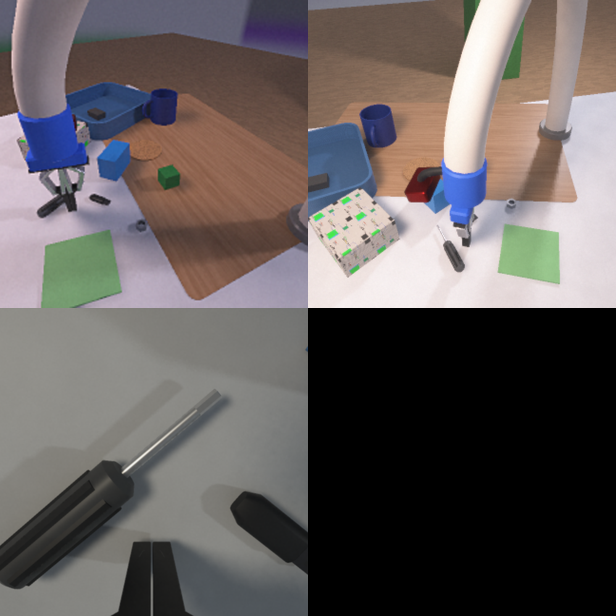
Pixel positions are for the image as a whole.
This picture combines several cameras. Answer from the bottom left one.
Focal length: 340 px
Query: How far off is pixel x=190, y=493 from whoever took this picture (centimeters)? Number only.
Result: 14.3
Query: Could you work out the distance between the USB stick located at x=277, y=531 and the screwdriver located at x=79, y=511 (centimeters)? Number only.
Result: 7.7
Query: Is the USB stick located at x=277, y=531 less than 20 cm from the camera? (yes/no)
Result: yes
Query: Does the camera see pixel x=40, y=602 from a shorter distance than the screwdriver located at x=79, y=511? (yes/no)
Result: no
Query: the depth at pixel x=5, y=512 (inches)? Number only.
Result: 5.7
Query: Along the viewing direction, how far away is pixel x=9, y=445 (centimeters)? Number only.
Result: 13.8
